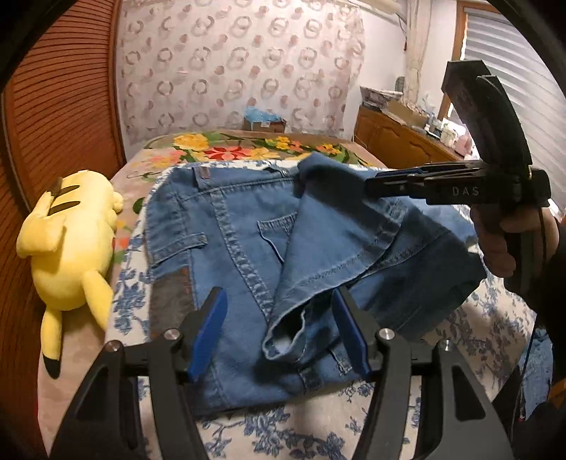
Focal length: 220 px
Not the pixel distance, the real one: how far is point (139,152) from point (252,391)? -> Straight line: 126.5 centimeters.
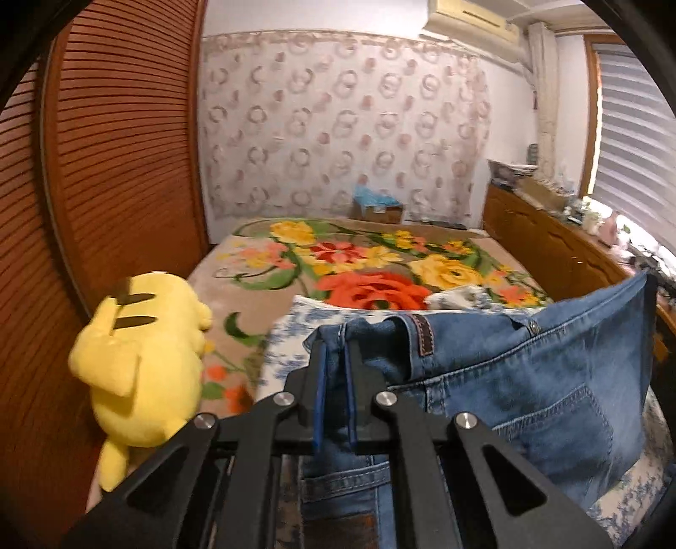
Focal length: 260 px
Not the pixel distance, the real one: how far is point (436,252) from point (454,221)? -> Straight line: 110.0 centimeters.
